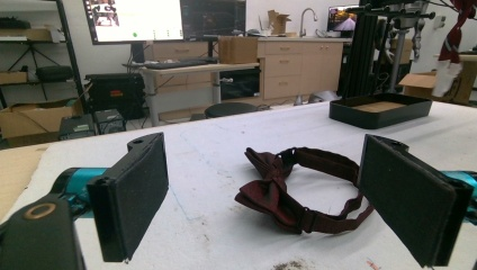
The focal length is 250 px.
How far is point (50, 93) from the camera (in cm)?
245.9
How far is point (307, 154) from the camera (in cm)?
25.7
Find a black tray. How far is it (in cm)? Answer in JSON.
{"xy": [388, 111], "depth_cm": 40.6}
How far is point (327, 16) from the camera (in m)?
3.322
